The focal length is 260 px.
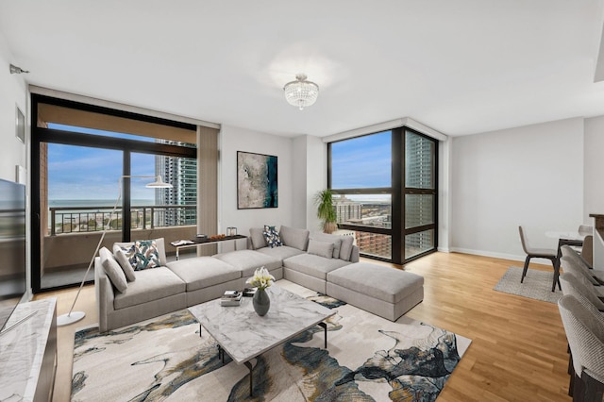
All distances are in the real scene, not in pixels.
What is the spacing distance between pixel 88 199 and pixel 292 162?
3.79m

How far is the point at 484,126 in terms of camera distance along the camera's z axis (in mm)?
5164

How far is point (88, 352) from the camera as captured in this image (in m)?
2.23

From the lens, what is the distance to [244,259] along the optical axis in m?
3.95

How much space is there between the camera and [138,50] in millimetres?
2416

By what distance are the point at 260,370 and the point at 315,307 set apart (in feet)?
2.27

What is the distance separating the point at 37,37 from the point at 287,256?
3.73 m

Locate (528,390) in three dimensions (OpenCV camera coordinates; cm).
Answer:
(161, 134, 182)

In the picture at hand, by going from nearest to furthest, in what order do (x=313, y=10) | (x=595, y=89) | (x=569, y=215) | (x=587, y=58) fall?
(x=313, y=10), (x=587, y=58), (x=595, y=89), (x=569, y=215)

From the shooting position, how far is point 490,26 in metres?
2.08

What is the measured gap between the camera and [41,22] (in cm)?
203

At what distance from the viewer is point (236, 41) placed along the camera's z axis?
7.50 feet

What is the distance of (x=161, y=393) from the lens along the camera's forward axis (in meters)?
1.79

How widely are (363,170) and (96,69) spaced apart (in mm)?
4573

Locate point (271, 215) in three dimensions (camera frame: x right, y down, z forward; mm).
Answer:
(-672, 320, 5629)

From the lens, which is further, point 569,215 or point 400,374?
point 569,215

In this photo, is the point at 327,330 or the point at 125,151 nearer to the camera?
the point at 327,330

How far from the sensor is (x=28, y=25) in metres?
2.07

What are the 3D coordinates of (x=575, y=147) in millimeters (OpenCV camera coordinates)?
(4887, -954, 4598)

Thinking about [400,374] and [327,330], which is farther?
[327,330]

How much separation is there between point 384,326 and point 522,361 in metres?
1.11

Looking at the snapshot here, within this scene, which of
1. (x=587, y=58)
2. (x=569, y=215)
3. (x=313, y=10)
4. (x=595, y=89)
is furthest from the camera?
(x=569, y=215)

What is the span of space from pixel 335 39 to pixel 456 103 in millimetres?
2569
